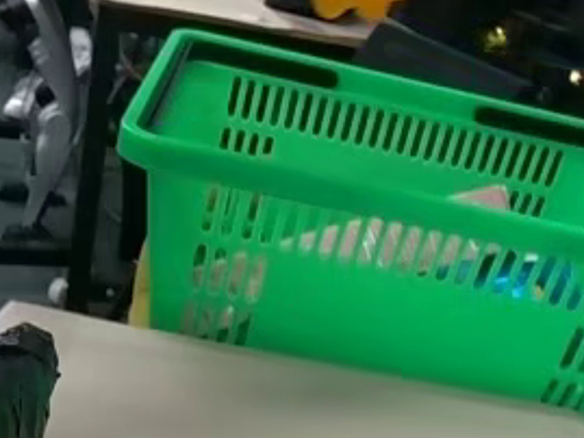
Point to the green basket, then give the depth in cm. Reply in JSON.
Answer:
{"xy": [437, 239], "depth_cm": 54.2}

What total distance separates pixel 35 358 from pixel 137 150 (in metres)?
0.418

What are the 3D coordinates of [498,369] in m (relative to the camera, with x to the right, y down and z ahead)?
(0.137, 0.101, 0.568)

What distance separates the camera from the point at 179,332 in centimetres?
57.5

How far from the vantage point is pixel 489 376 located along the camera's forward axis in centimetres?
56.9

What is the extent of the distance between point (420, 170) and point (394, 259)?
24.6 cm

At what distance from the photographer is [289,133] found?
755mm

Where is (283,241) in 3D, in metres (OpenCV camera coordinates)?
(-0.005, 0.015, 0.544)

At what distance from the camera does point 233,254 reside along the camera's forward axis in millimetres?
550

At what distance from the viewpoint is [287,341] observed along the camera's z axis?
569 millimetres

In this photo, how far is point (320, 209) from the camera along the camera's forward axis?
1.749ft

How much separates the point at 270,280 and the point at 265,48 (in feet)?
0.859

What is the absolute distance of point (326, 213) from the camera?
534 mm

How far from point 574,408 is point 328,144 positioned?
1.016ft

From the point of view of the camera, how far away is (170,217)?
54.2 cm
